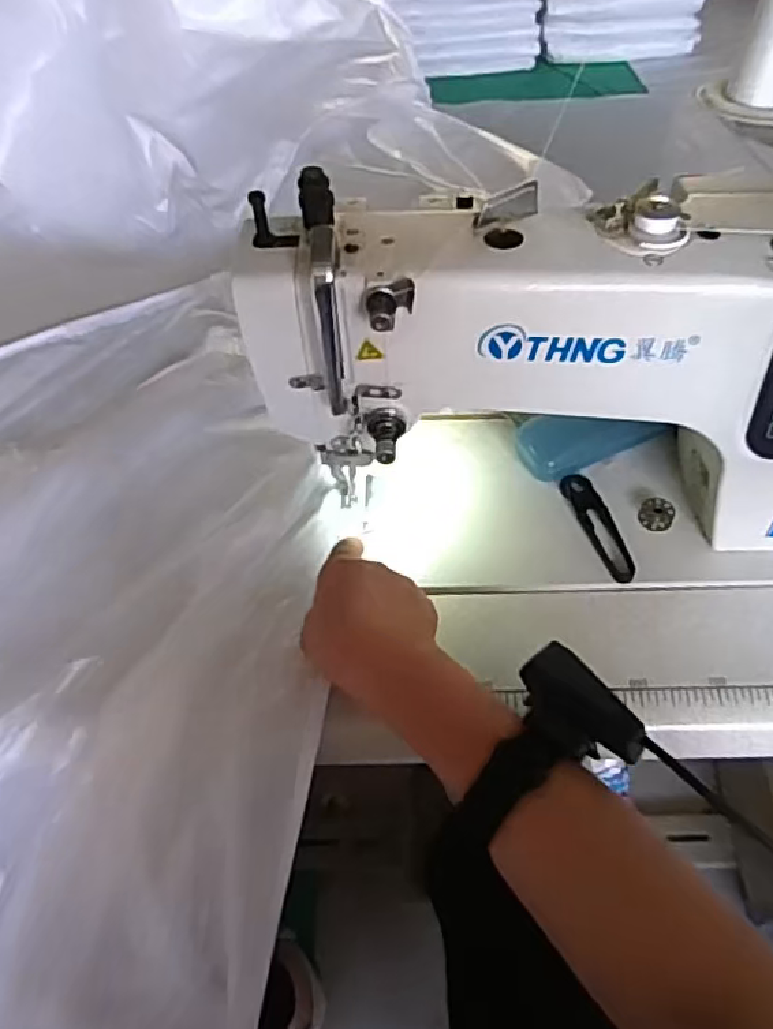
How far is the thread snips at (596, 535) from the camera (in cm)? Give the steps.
Opposite edges: (569, 474), (631, 583)
True span ≈ 9.5 cm
Span in pixels = √((631 - 569)² + (583 - 474)²) = 125 px
Focal length ≈ 770 px
Distance = focal length × true span / span in pixels = 770 × 9.5 / 125 = 58.5 cm
